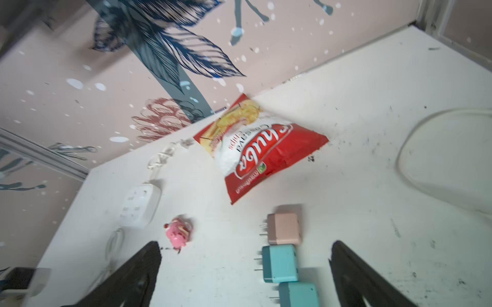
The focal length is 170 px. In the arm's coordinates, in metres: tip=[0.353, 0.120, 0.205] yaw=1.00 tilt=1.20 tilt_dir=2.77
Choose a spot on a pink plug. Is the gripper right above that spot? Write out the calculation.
Pink plug: at (283, 228)
Where the gripper would land: (308, 279)
Gap right in the picture ≈ -0.016 m
Gap up in the picture ≈ 0.056 m
Picture right, in the arm's axes = (cos(yaw), sin(yaw)) = (cos(1.00), sin(1.00)) = (0.540, 0.841)
Picture up, in the arm's axes = (-sin(yaw), cos(yaw)) = (-0.841, 0.540)
Move = gap right × picture right + gap up × picture up = -0.016 × (0.540, 0.841) + 0.056 × (-0.841, 0.540) = (-0.056, 0.017) m
Target = tip + move = (0.353, 0.120) + (-0.056, 0.017) = (0.297, 0.137) m
Distance to move = √((-0.056)² + 0.017²) = 0.059 m
Lined up (within 0.02 m)? 0.059 ≥ 0.02, so no
